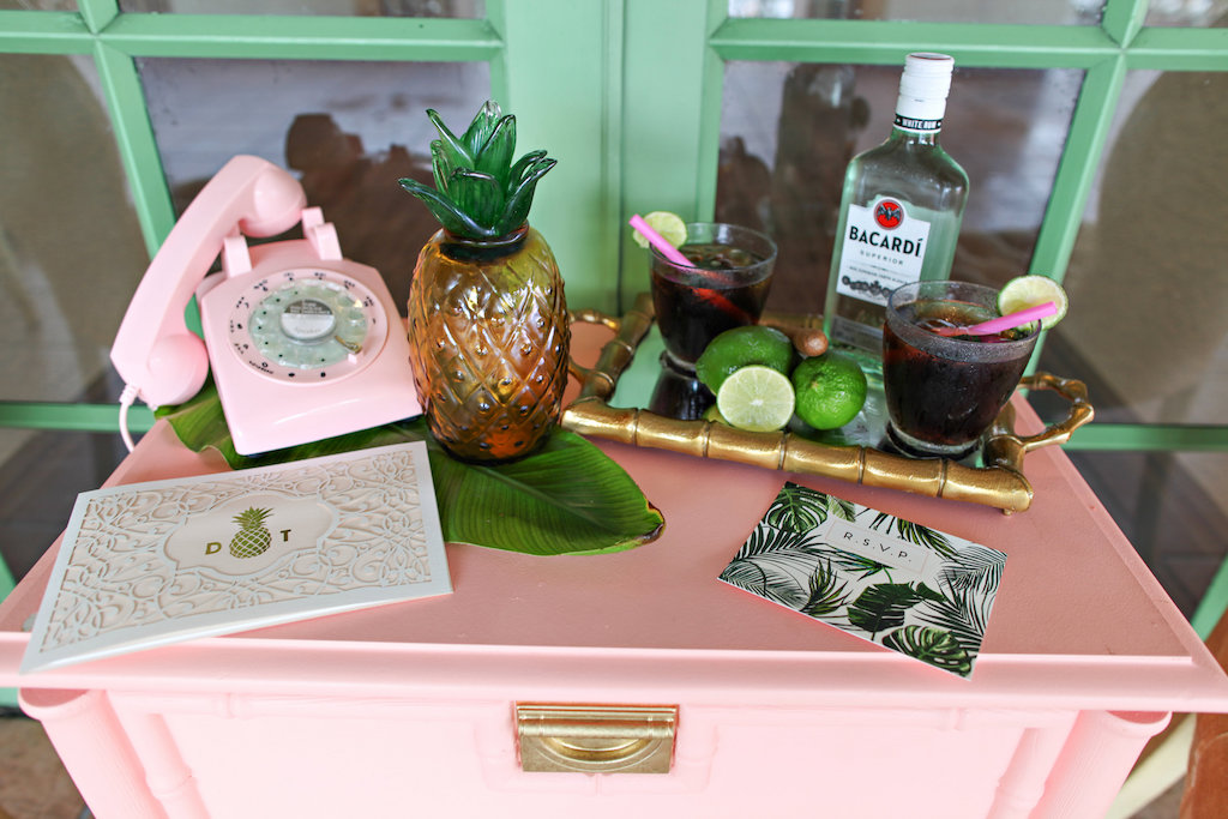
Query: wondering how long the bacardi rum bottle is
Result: It comes to about 0.177 meters.
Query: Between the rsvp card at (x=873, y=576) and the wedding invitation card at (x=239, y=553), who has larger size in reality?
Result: my pick is the wedding invitation card
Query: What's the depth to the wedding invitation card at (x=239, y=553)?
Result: Close to 0.473 meters.
